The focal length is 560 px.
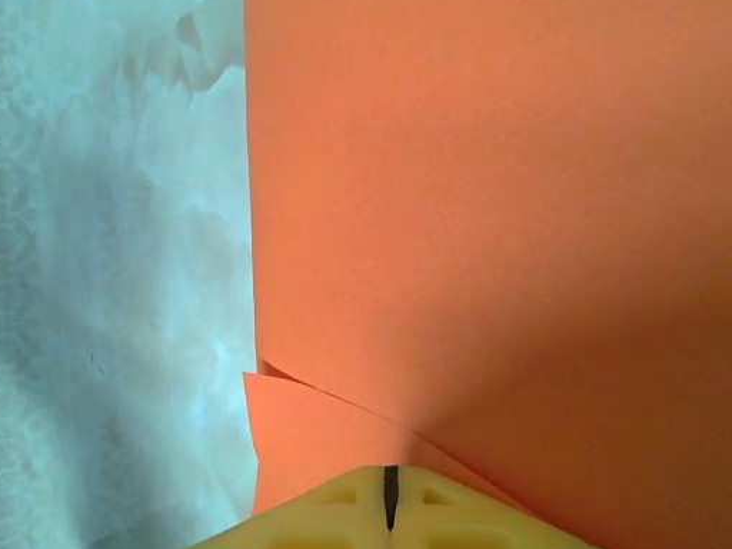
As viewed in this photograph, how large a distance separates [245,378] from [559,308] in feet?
0.269

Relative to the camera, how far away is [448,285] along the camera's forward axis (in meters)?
0.088

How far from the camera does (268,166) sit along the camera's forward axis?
120 millimetres

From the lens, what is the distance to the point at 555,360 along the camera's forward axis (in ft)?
0.247

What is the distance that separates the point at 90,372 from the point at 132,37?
0.389 ft

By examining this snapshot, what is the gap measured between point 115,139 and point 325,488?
0.474ft

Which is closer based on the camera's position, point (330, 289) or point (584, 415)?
point (584, 415)

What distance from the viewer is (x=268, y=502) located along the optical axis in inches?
5.07

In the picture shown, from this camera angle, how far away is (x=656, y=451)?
0.066 m

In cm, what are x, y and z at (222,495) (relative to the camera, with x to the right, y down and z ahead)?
(-3.7, 5.7, 14.4)

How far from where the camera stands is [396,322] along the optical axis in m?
0.096

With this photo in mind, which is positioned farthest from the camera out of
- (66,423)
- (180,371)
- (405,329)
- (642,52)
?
(66,423)

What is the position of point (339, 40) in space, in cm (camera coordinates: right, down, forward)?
(-0.5, -4.2, 10.1)

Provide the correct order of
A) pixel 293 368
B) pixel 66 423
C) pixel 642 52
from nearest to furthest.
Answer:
pixel 642 52, pixel 293 368, pixel 66 423

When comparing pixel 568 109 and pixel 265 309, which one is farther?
pixel 265 309

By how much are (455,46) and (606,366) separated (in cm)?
5.0

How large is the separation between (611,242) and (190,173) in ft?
0.365

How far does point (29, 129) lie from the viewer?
0.835 feet

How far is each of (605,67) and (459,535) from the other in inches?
2.36

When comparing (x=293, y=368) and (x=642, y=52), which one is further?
(x=293, y=368)

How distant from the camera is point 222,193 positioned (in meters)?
0.136

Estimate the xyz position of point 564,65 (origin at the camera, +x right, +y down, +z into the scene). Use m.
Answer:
(0.025, -0.027, 0.071)

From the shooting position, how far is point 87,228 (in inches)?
8.08
